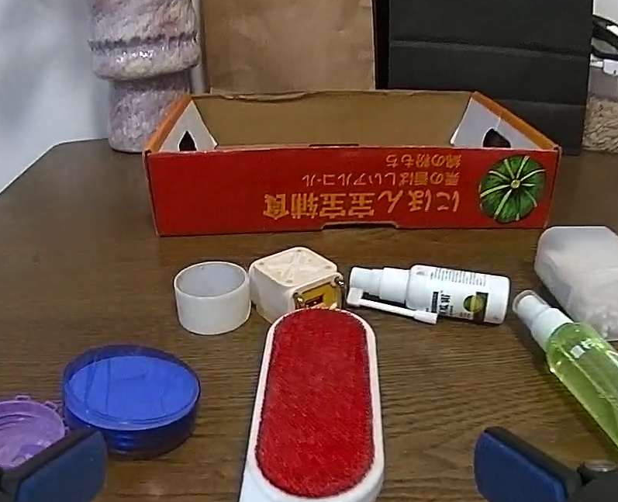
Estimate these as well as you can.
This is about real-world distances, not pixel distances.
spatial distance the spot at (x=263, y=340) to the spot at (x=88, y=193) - 12 inches.
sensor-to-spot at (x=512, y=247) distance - 17 inches.
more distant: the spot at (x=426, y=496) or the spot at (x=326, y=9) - The spot at (x=326, y=9).
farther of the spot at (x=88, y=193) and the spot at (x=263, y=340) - The spot at (x=88, y=193).
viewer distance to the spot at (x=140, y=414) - 9 inches.
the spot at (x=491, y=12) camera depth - 24 inches.
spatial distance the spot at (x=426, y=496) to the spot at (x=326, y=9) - 22 inches.
